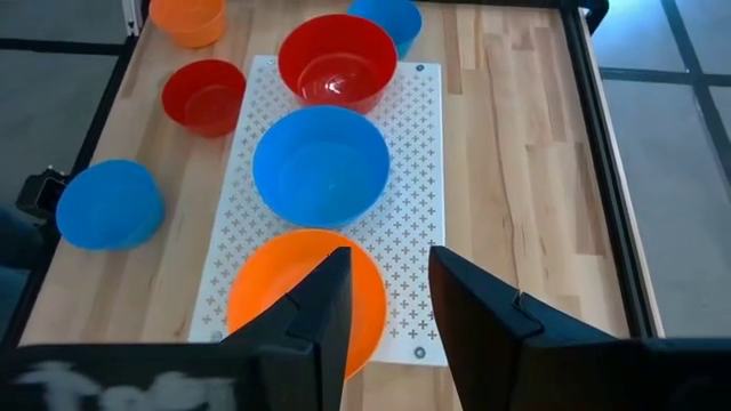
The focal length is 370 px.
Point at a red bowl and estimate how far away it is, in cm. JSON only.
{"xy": [338, 56], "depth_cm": 41.9}
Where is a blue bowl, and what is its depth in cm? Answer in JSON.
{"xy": [321, 155], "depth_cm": 36.5}
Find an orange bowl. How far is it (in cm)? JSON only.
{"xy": [288, 257], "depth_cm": 30.5}
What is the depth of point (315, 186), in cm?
35.3
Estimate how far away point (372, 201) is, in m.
0.308
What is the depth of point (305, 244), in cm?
30.3
